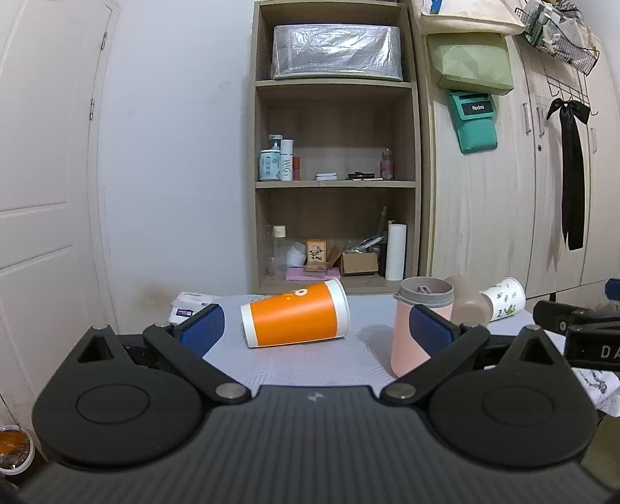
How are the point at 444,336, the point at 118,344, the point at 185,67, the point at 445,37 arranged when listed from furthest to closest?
the point at 185,67
the point at 445,37
the point at 444,336
the point at 118,344

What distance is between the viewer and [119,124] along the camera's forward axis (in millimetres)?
1065

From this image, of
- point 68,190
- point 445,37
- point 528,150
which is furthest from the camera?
point 68,190

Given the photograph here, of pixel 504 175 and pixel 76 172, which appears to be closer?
pixel 504 175

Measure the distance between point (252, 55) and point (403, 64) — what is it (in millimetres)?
457

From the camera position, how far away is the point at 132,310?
123.8 cm

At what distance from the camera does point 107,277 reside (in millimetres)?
1173

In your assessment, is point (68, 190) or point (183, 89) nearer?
point (68, 190)

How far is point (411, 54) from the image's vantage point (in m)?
0.706

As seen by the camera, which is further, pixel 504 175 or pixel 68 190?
pixel 68 190

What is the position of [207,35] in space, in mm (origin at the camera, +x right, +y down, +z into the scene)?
(-485, -930, 1010)

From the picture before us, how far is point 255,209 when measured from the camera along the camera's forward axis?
0.804 metres

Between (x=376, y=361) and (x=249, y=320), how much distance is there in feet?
0.547

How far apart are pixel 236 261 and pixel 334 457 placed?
120.4cm

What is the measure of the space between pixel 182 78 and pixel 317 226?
89.8 cm

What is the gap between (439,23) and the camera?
51.6 cm

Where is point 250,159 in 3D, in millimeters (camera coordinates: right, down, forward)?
(-178, -227, 777)

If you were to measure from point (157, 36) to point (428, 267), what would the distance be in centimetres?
152.9

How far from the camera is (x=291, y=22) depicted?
800 mm

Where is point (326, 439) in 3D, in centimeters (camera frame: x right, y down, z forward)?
(0.2, 3.7, 4.5)

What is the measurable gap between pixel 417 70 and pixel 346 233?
62.9 cm

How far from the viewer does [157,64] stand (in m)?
1.022

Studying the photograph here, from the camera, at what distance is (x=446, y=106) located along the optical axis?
0.674 metres
